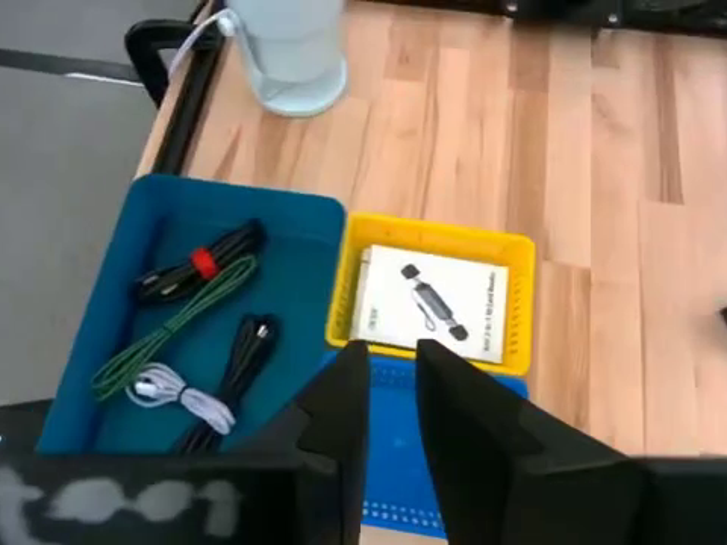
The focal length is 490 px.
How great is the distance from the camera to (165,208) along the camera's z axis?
441mm

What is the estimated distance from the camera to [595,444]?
6.4 centimetres

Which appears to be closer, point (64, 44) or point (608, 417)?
point (608, 417)

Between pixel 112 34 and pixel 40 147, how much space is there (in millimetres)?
484

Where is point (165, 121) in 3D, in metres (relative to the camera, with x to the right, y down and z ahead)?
(-0.206, -0.157, 0.506)

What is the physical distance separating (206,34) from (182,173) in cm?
15.2

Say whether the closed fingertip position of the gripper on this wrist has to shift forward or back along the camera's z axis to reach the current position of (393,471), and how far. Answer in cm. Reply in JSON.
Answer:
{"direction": "forward", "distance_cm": 27.8}

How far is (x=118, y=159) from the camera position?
4.814 ft

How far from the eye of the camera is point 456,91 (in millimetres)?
523

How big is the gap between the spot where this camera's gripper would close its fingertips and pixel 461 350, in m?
0.29

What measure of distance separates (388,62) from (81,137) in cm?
133.4

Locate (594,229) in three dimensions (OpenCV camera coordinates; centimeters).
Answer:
(21.8, -4.1, 46.7)

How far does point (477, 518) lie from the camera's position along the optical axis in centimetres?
7.2

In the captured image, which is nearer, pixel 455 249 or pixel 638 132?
pixel 455 249

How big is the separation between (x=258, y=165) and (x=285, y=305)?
0.15 meters

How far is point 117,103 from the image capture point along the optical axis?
1.54 metres

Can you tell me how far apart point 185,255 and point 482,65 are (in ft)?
1.21

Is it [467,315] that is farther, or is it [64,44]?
[64,44]

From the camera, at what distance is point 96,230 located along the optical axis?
54.45 inches

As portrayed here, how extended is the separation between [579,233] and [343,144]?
0.805ft

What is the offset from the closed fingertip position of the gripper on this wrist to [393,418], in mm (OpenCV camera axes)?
(16, 100, 292)

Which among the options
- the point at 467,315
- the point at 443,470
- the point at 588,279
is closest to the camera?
the point at 443,470

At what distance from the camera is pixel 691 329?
1.420 feet

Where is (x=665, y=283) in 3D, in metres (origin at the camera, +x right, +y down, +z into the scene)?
(0.273, 0.010, 0.448)

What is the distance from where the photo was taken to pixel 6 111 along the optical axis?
153.5 centimetres

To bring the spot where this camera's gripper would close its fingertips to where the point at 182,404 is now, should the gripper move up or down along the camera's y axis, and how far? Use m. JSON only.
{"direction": "down", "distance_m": 0.090}

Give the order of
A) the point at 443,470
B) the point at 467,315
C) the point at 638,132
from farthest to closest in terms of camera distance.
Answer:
the point at 638,132 > the point at 467,315 > the point at 443,470
